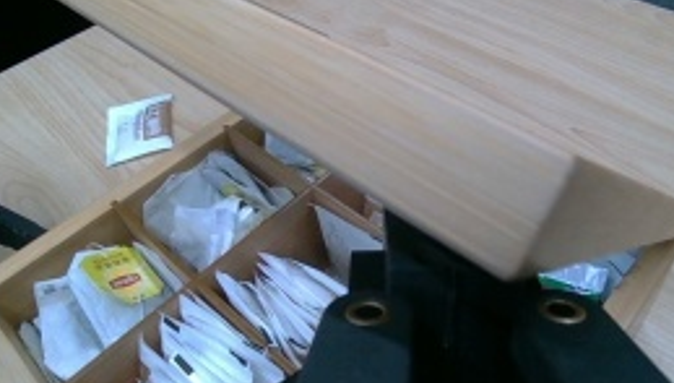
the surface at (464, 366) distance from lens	0.08 m.
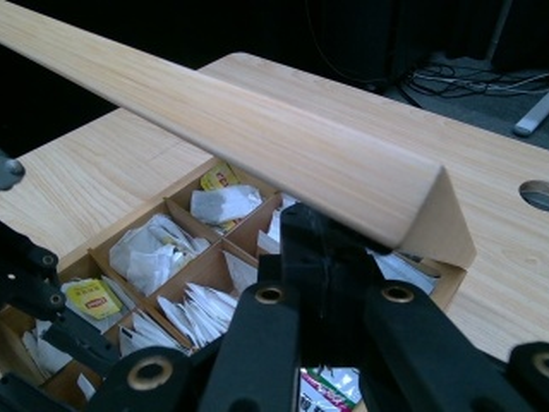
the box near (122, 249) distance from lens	0.28 m.
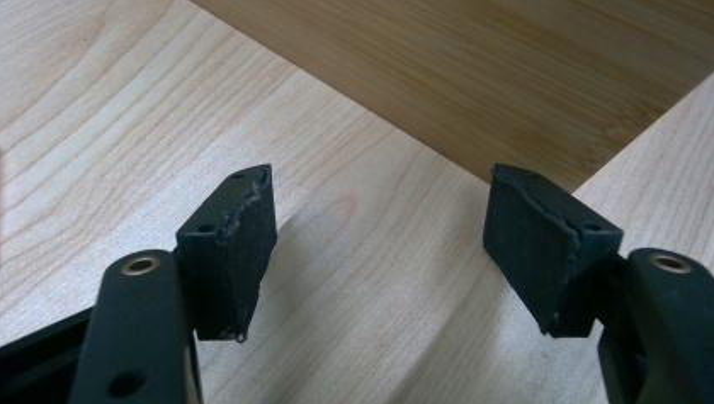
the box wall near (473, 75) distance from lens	0.09 m.
